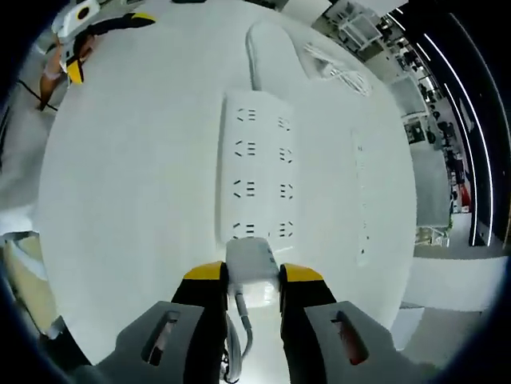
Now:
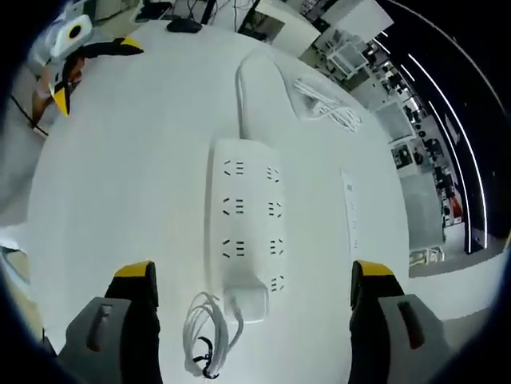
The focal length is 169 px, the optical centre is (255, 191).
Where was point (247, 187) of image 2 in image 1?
[259, 132]
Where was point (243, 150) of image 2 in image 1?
[255, 100]
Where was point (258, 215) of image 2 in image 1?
[269, 158]
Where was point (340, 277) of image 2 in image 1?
[348, 235]
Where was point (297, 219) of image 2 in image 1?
[307, 170]
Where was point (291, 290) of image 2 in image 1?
[300, 241]
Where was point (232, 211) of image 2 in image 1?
[244, 153]
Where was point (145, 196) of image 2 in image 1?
[159, 143]
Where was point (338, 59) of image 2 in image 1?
[351, 30]
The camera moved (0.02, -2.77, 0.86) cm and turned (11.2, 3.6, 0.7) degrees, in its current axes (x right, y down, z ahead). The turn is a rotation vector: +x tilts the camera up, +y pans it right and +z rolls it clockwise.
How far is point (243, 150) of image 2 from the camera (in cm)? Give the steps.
Same point in image 1: (255, 100)
Lens distortion: too large to triangulate
Estimated depth ≈ 21.5 cm
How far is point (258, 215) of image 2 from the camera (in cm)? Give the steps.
Same point in image 1: (269, 158)
Lens distortion: small
With the camera's turn undone = (269, 158) rotated by (-11.2, -3.6, -0.7) degrees = (258, 191)
Disparity in y = 191 - 215 = -24 px
Pixels from centre = 191 - 191 = 0 px
Depth = (focal length · move down - pixels from centre · move ahead) / disparity = (169 · (-2.77) - 0 · 0.86) / (-24) = (-468.13 - 0) / (-24) = -468.13 / (-24) = 19.5 cm
